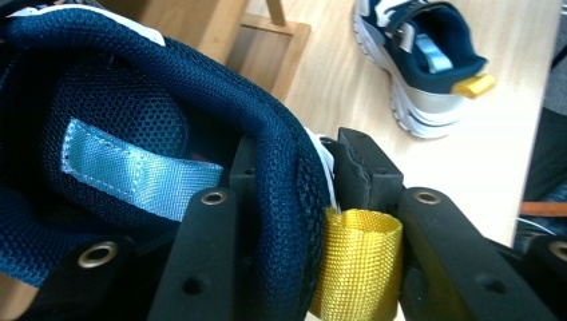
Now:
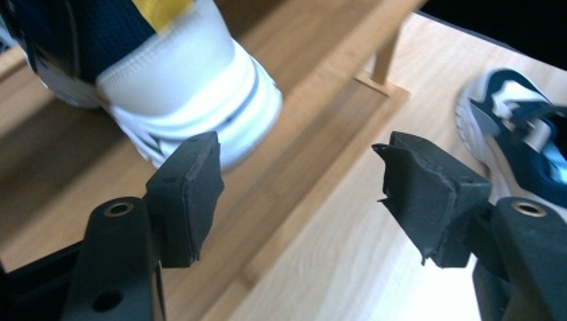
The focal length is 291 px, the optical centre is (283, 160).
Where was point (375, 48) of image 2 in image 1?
[234, 26]
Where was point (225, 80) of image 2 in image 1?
hidden
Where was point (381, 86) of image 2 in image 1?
[283, 27]
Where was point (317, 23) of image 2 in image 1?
[182, 16]
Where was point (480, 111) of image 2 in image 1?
[369, 25]
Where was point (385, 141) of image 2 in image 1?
[301, 78]
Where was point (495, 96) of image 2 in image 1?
[377, 8]
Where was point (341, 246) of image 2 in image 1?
hidden
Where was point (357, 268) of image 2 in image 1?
hidden
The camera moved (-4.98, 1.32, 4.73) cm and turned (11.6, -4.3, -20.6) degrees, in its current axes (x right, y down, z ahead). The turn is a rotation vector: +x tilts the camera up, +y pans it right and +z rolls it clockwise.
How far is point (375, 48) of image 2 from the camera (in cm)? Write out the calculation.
Same point in image 1: (234, 26)
Lens distortion: small
Without the rotation = (234, 26) rotated by (-11.6, 4.3, 20.6) degrees = (295, 87)
Shift in x = 295 - 375 = -80 px
Pixels from centre = 295 - 283 = 12 px
Depth = (focal length * move right - pixels from centre * move ahead) / shift = (291 * (-4.98) - 12 * 4.73) / (-80) = (-1449.18 - 56.76) / (-80) = -1505.94 / (-80) = 18.8 cm
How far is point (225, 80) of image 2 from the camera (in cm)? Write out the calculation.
Same point in image 1: hidden, so can't triangulate
Estimated depth ~ 13.0 cm
